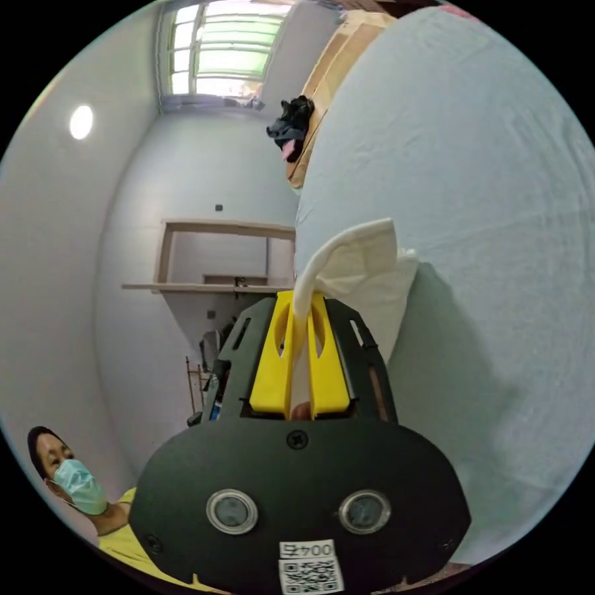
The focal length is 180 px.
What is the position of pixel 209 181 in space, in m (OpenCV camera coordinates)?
(-1.589, -2.082, 2.737)

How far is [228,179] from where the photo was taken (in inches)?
111.18

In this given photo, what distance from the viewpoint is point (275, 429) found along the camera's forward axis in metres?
0.048

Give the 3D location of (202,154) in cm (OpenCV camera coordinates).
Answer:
(-184.8, -274.8, 265.8)

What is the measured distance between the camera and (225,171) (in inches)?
110.07

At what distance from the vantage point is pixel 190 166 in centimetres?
262.0

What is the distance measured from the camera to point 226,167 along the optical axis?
279.7 cm

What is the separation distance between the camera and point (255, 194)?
2.958 m

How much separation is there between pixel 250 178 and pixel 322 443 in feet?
12.238

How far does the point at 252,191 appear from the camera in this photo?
9.636 ft

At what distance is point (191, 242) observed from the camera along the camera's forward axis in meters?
2.816

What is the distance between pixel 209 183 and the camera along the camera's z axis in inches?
107.67

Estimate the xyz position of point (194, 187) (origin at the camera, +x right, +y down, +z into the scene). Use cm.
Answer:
(-184.7, -196.3, 267.2)

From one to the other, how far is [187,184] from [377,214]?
3.679 m
